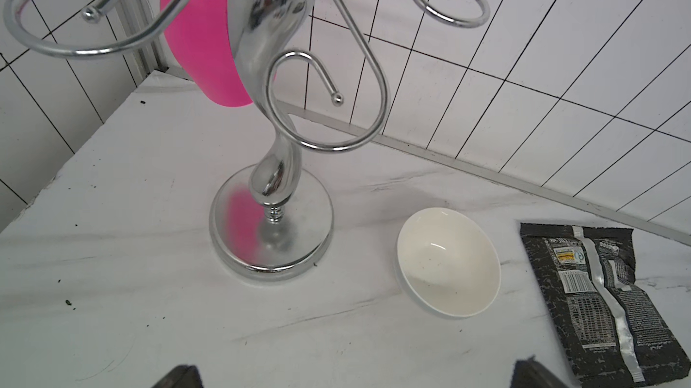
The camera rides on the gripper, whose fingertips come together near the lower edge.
**Relative to the gripper, how far over to the left or right is the chrome stand near x=268, y=222?
a. left by 3.7 in
b. right by 3.7 in**
a. left by 3.7 in

**Tell me the sideways offset of the bowl near x=448, y=262 relative to the end effector.
a. right by 4.8 in
b. left by 4.8 in**
a. right by 4.8 in

**how far ahead of the gripper tips is the bowl near x=448, y=262 along its axis
a. 10.1 in
b. 4.8 in**
a. 10.1 in

**how far in front of the tool tip is the chrome stand near x=268, y=222, along the approach
a. 6.5 in
b. 17.1 in
c. 10.6 in**
c. 10.6 in

